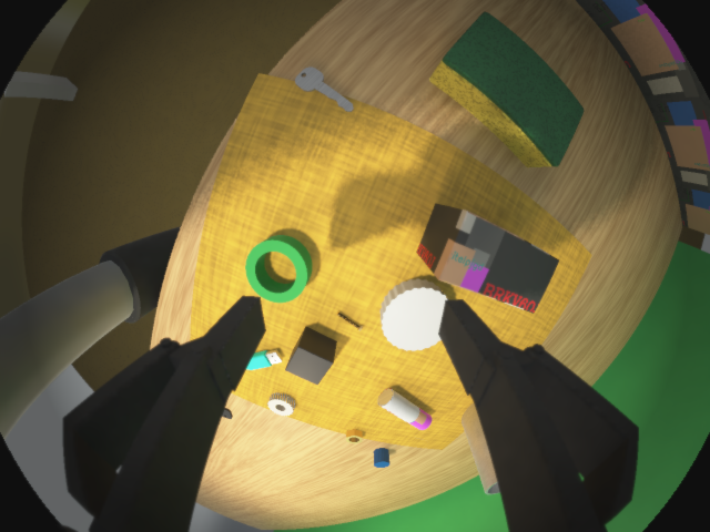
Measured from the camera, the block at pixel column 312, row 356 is 17.7 centimeters away.
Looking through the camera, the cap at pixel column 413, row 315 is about 17.8 centimeters away.
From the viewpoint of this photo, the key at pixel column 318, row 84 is 14.1 centimeters away.
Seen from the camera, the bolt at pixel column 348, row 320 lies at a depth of 19.7 centimeters.
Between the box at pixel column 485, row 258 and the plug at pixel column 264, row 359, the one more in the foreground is the box.
